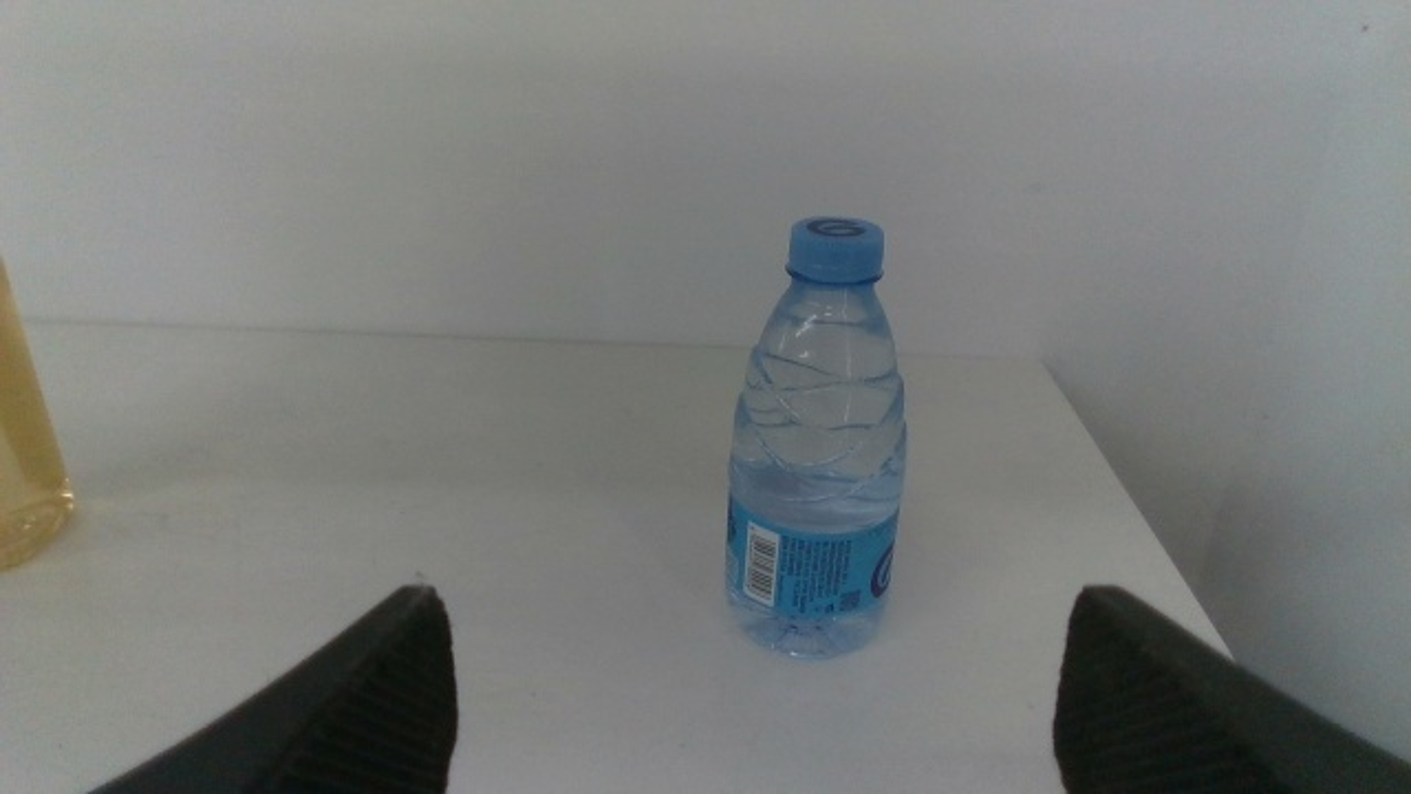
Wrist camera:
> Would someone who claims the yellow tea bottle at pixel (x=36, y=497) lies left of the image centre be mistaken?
no
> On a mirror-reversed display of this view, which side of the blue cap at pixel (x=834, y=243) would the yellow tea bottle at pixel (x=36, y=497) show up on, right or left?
right
